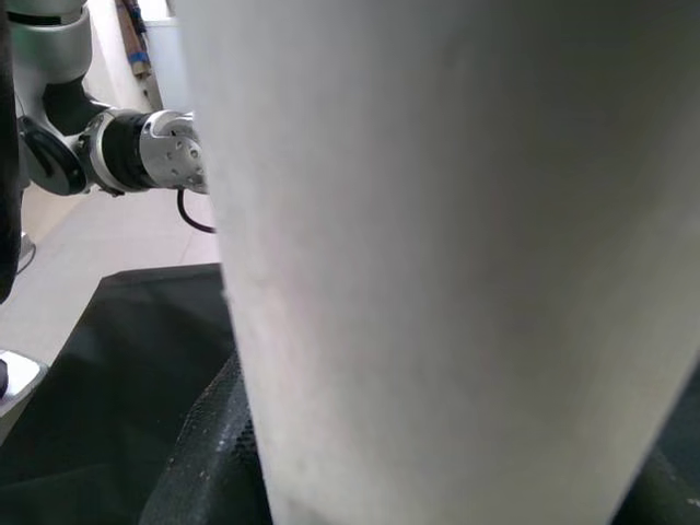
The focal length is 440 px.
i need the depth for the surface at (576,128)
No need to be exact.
Depth: 4 cm.
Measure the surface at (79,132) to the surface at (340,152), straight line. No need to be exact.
Around 40 cm.
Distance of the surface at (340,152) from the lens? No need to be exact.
Roughly 5 cm.
